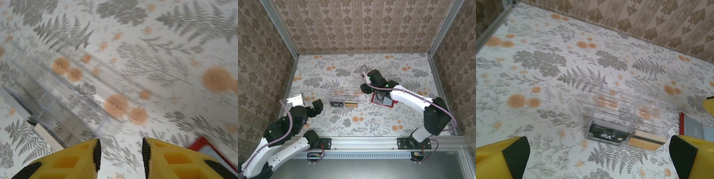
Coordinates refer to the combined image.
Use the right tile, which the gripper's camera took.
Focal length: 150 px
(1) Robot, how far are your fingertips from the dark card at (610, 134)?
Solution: Approximately 10.0 in.
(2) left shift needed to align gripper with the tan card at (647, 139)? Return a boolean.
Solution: false
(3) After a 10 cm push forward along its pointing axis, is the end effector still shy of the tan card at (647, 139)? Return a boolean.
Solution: true
